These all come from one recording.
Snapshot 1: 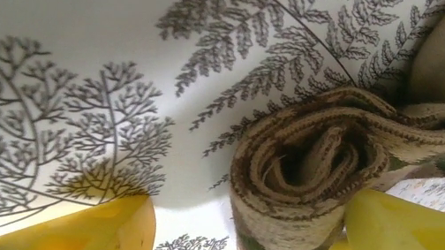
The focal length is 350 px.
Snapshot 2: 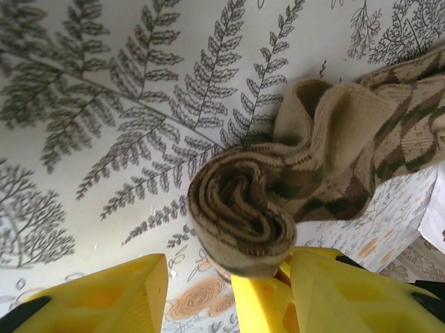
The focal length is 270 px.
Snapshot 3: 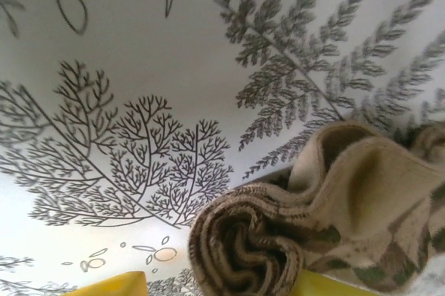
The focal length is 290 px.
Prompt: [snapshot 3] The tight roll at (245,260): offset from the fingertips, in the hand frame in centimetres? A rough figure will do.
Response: About 1 centimeter right, 1 centimeter up and 0 centimeters forward.

